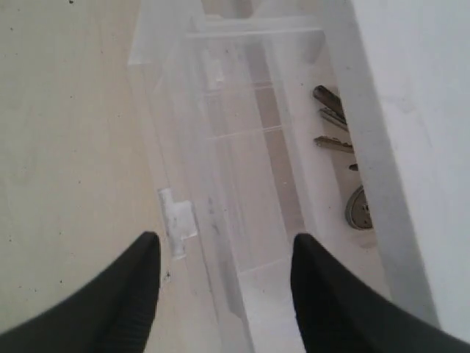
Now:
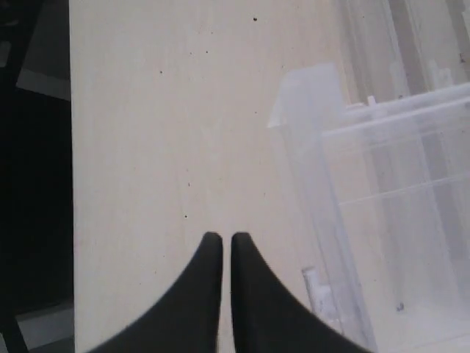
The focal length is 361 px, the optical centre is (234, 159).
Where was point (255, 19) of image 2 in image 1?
[72, 2]
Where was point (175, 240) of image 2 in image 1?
out of view
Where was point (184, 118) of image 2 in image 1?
out of view
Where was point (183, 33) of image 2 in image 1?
out of view
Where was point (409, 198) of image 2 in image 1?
[229, 183]
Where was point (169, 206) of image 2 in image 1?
out of view
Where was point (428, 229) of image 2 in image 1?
[245, 210]
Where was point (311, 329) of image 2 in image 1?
on the gripper
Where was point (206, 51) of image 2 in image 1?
[12, 27]
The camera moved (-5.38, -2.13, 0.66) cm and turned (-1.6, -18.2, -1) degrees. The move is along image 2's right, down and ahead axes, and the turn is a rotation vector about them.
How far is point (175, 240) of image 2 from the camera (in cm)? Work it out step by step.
Match in image 1: out of view, so can't triangulate
Depth by eye ≈ 30.5 cm
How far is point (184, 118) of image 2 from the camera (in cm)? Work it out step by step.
Match in image 1: out of view, so can't triangulate
Depth by eye ≈ 32.5 cm
